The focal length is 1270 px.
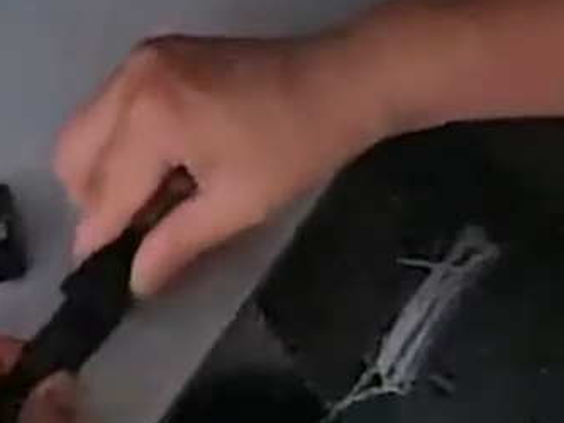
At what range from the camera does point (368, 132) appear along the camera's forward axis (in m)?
0.44

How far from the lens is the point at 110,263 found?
17.64 inches

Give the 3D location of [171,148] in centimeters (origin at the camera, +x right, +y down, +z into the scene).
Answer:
(-3.7, -2.1, 42.1)

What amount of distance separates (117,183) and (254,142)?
0.05m

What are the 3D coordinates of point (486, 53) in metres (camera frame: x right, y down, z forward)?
(0.070, -0.054, 0.444)

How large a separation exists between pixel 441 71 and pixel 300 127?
5.3 cm

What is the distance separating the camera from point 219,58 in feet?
1.42

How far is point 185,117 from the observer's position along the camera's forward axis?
0.42 m

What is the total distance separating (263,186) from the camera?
0.43 metres

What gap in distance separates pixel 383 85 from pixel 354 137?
20 mm

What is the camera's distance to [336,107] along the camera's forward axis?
43.4cm

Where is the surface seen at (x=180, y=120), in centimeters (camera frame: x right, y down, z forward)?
(-3.3, -3.0, 41.7)

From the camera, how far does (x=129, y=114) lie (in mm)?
415

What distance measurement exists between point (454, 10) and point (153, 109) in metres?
0.12

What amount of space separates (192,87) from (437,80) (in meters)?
0.09

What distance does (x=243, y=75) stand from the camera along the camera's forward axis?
1.401 feet

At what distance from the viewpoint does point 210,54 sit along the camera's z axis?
1.422 ft
